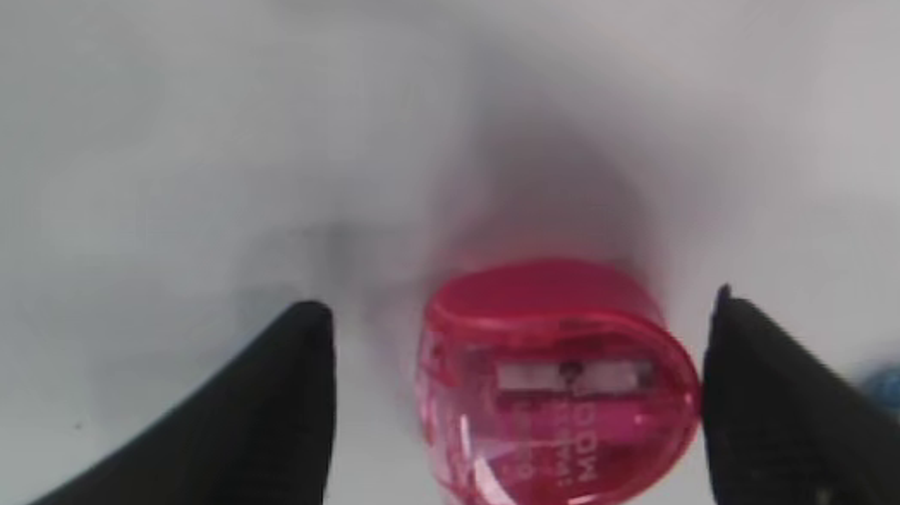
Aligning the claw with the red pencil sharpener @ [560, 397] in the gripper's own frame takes 0.5 cm to the right and 0.3 cm down.
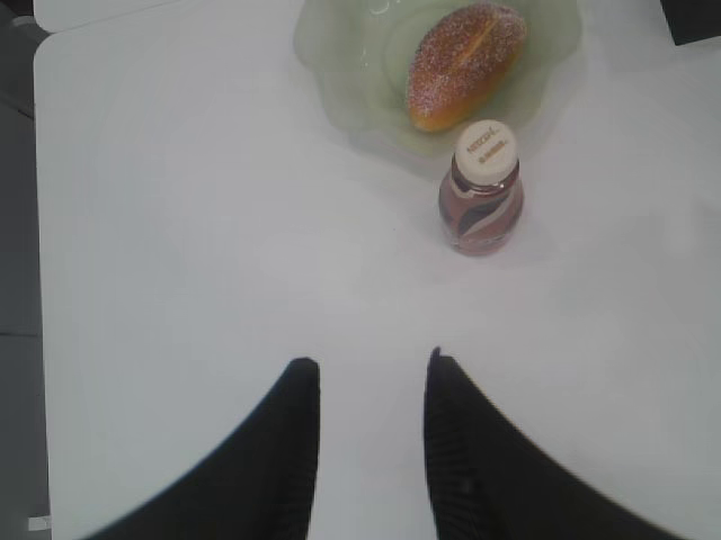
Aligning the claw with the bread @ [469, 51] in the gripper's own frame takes 7.5 cm to the right and 6.3 cm up.
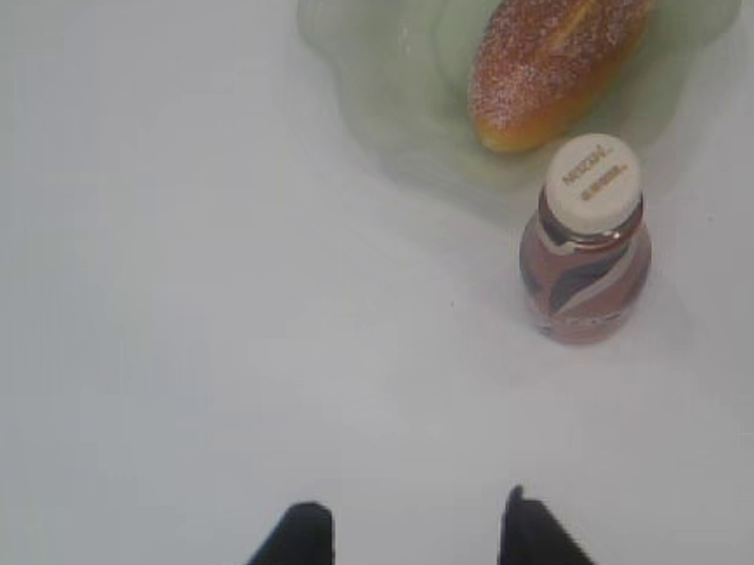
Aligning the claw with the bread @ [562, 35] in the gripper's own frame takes 7.3 cm to the right and 6.0 cm up.
